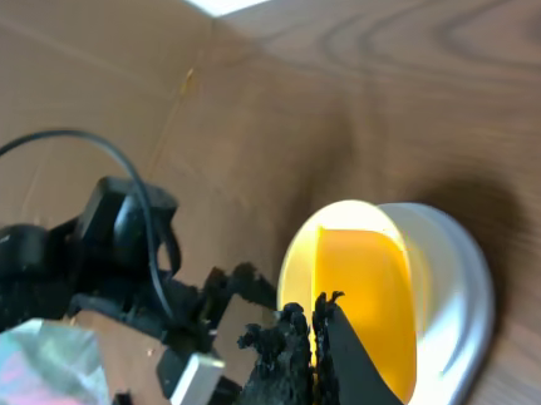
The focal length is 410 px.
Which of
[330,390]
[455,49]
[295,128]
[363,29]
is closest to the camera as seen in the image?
[330,390]

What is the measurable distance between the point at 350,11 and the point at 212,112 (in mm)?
357

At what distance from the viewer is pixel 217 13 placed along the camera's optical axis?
3.014 ft

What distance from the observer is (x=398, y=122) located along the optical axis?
0.384 meters

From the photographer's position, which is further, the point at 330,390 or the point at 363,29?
the point at 363,29

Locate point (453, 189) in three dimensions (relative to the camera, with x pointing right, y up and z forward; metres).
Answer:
(0.146, 0.010, 0.315)

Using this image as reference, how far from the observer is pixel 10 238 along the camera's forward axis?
35.0cm

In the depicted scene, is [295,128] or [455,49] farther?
[295,128]

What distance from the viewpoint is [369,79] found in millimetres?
439

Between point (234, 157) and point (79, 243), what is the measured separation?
33.5 cm

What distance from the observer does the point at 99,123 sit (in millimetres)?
910

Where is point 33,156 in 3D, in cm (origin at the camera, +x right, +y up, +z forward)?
(-49.2, 9.7, 87.8)

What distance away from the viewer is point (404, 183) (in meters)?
0.357

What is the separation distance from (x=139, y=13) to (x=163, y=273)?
72.3cm

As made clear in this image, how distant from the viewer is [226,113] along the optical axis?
728mm

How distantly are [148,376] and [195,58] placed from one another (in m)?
0.684

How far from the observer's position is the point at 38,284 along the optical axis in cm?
32.7

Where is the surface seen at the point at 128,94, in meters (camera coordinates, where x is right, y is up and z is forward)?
(-0.312, 0.240, 0.920)

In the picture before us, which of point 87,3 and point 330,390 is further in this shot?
point 87,3

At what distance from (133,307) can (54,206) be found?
0.666 metres

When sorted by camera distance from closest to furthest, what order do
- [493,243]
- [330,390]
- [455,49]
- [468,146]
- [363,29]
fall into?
[330,390] < [493,243] < [468,146] < [455,49] < [363,29]

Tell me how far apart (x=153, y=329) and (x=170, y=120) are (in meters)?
0.697

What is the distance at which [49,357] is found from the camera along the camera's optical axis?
3.349 feet
